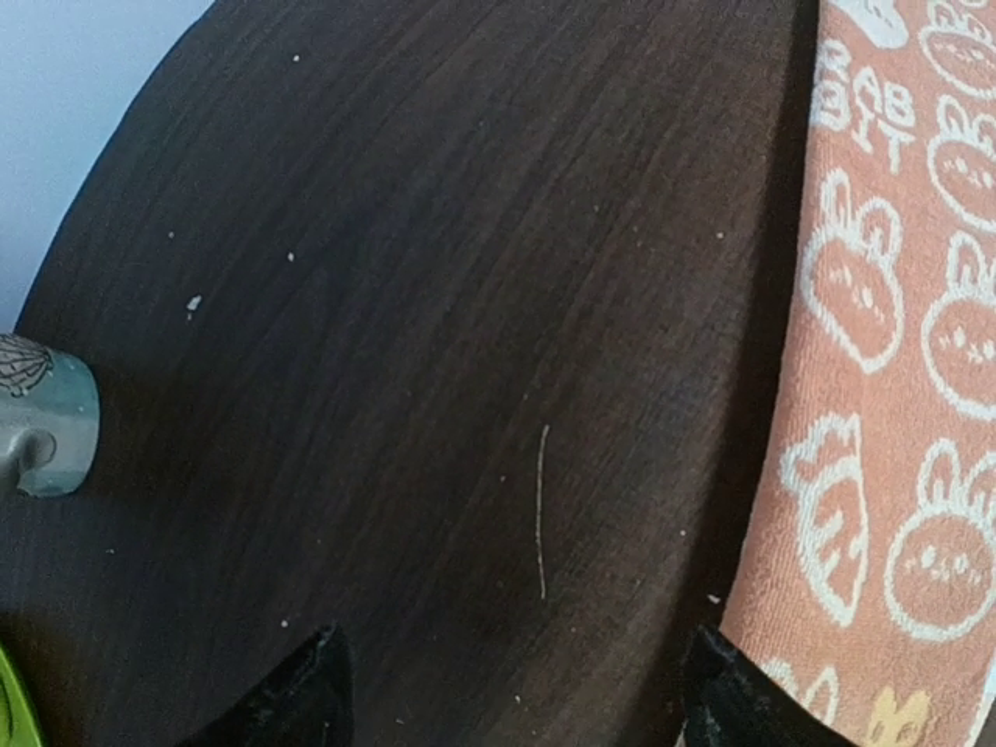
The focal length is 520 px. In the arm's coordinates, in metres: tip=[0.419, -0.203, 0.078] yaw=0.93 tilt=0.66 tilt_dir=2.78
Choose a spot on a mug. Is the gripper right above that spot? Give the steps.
Mug: pixel (70, 427)
Where the gripper would land: (559, 597)
Offset right in the picture ≈ -0.223 m
Offset up in the picture ≈ 0.052 m
Picture right, in the arm's axes = (cos(yaw), sin(yaw)) = (cos(0.93), sin(0.93)) = (0.598, 0.802)
Picture up, in the arm's axes = (-sin(yaw), cos(yaw)) = (-0.802, 0.598)
Move = offset right × picture right + offset up × picture up = -0.223 × (0.598, 0.802) + 0.052 × (-0.802, 0.598) = (-0.175, -0.148) m
Target = tip + move = (0.419, -0.203) + (-0.175, -0.148) = (0.244, -0.351) m
Length of the move = √((-0.175)² + (-0.148)²) = 0.229 m
Lined up (within 0.02 m)? 0.229 ≥ 0.02, so no
